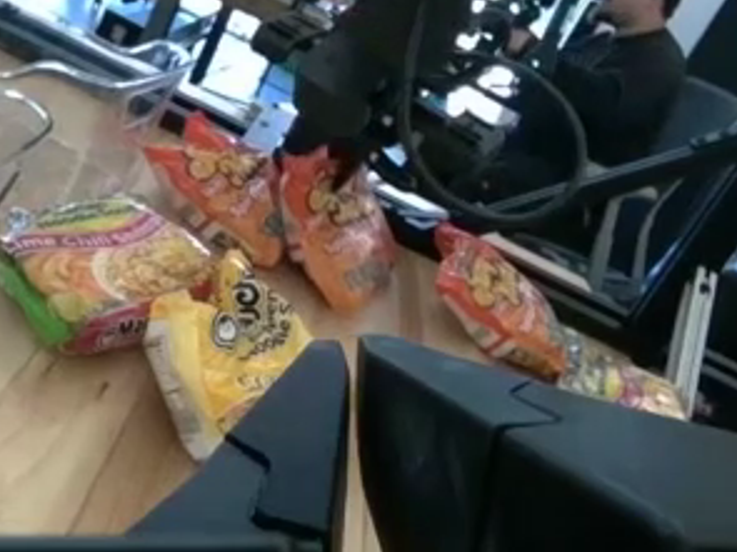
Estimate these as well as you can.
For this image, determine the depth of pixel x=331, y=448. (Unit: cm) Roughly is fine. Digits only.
7

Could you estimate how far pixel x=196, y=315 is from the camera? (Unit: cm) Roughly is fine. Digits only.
35

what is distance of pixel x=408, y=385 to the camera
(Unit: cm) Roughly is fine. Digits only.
9

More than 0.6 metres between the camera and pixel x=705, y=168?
yep

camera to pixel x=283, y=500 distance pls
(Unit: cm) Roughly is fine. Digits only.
6

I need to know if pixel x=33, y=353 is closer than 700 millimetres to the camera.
yep

